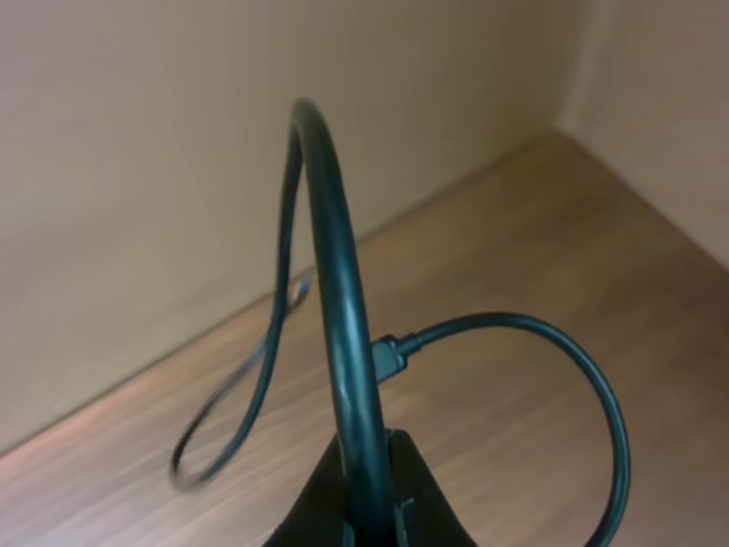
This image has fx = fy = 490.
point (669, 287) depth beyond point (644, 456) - 70 mm
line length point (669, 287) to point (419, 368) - 270 mm
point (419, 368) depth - 496 mm
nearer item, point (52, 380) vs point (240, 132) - Point (240, 132)
